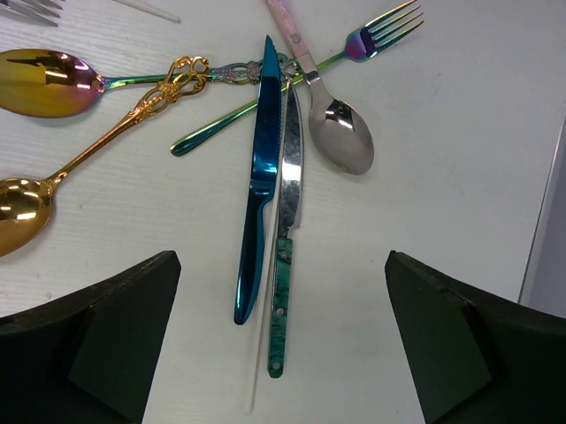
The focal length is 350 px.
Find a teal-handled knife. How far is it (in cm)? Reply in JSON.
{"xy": [292, 161], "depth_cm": 26.5}
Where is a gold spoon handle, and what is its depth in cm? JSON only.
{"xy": [156, 101], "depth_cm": 24.2}
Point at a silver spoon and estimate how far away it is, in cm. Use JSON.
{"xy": [340, 134], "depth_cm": 25.2}
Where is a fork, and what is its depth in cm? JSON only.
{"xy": [376, 35], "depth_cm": 26.7}
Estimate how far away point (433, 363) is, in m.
0.101
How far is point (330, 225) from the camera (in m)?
0.283
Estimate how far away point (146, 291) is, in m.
0.116
